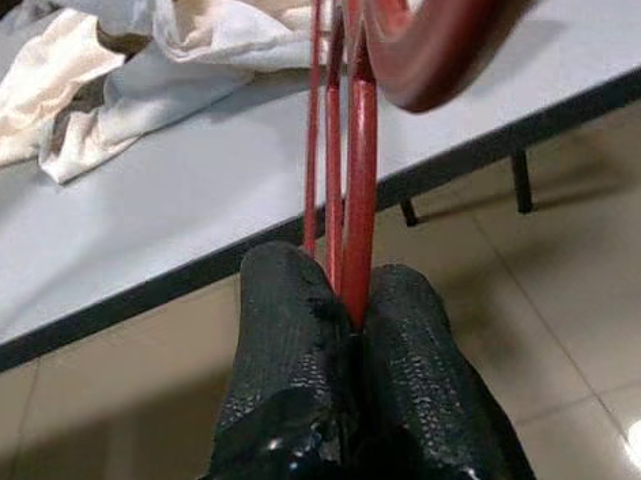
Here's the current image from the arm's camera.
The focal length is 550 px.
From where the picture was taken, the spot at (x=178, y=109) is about 0.330 m away.
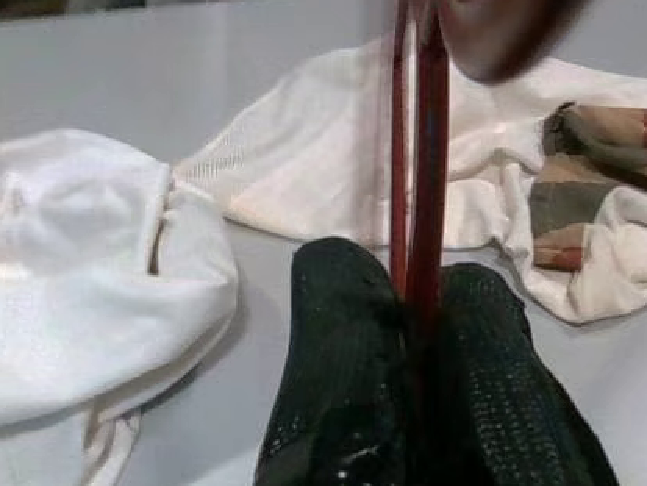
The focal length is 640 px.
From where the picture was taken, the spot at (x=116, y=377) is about 0.213 m away.
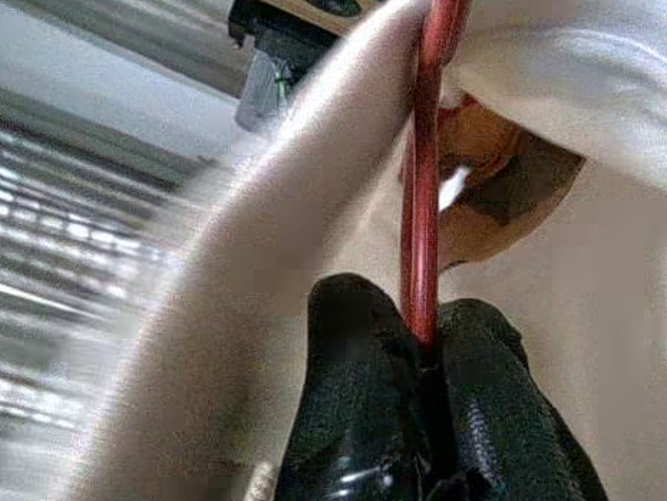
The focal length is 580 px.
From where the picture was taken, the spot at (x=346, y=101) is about 0.082 m away.
